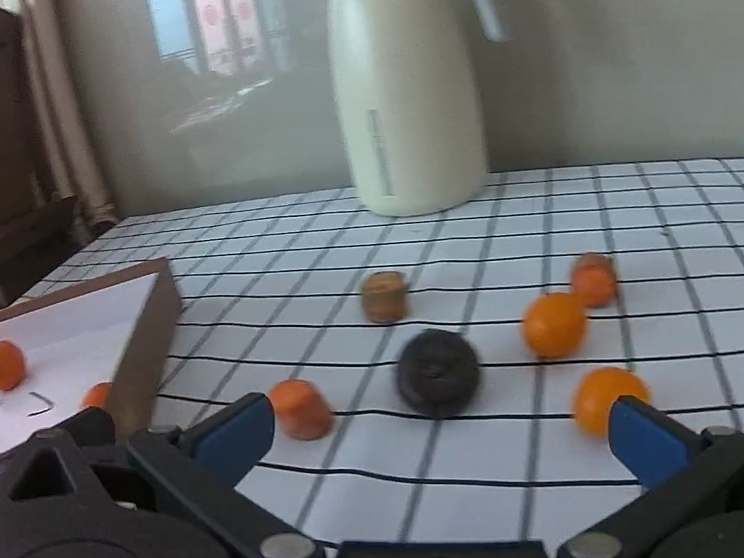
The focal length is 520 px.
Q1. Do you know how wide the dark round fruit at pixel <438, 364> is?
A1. about 4.0 centimetres

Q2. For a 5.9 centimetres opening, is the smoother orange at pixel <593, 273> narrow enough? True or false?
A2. true

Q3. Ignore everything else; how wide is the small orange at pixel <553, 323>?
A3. about 3.3 centimetres

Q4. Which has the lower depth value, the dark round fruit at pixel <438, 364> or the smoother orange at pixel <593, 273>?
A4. the dark round fruit

